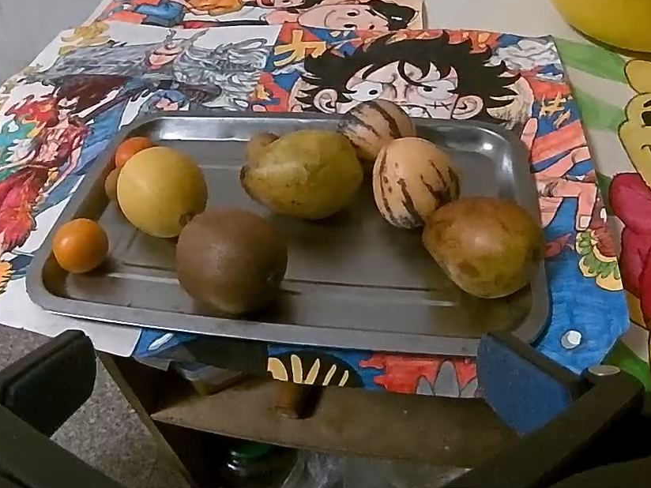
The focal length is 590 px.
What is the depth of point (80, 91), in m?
0.503
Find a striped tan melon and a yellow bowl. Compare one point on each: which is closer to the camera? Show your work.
Striped tan melon: at (412, 174), depth ≈ 32.8 cm
Yellow bowl: at (610, 4), depth ≈ 44.3 cm
Compare the depths: 32.8 < 44.3
Answer: striped tan melon
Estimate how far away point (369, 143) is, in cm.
37.0
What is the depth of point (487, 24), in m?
0.551
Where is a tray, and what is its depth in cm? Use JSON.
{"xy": [364, 285], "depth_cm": 32.5}
